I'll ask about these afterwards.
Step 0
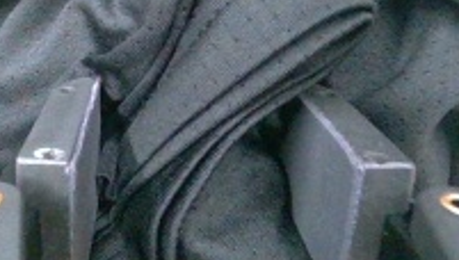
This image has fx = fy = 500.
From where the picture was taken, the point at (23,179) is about 6.7 cm away.
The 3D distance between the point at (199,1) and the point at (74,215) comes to 4.5 cm.
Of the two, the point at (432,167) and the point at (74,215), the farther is the point at (432,167).
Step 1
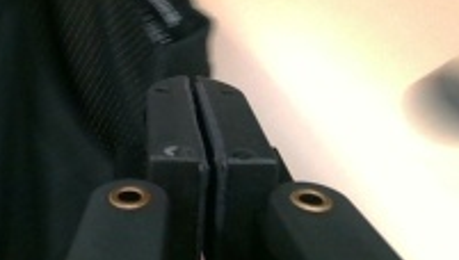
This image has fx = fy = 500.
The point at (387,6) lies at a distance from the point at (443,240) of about 15.4 cm.
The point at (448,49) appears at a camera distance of 32.5 cm.
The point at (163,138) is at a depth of 8.2 cm.
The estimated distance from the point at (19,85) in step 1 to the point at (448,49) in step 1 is 26.7 cm.
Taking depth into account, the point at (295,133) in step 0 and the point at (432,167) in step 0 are 2.8 cm apart.
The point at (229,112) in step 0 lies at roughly 8.5 cm from the camera.
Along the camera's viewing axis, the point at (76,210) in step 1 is 28.1 cm out.
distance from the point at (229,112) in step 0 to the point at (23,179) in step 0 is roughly 3.5 cm
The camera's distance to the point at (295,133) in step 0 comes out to 9.2 cm.
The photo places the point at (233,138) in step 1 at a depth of 8.3 cm.
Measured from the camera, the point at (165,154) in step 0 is 8.7 cm away.
